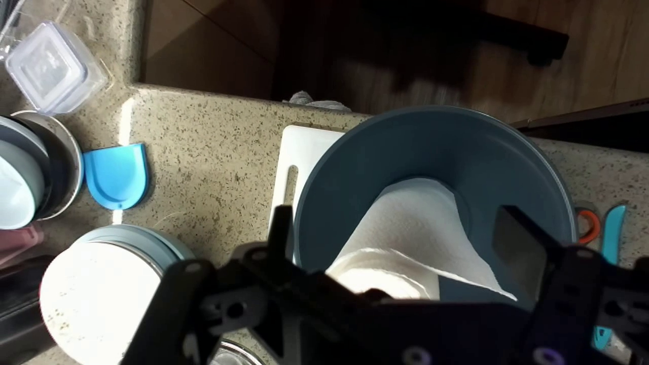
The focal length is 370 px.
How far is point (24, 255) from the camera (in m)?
0.652
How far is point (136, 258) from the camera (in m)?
0.450
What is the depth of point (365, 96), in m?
1.366
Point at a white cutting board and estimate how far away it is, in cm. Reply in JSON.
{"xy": [307, 142], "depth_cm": 54.4}
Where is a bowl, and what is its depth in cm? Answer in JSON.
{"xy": [21, 175], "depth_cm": 50.8}
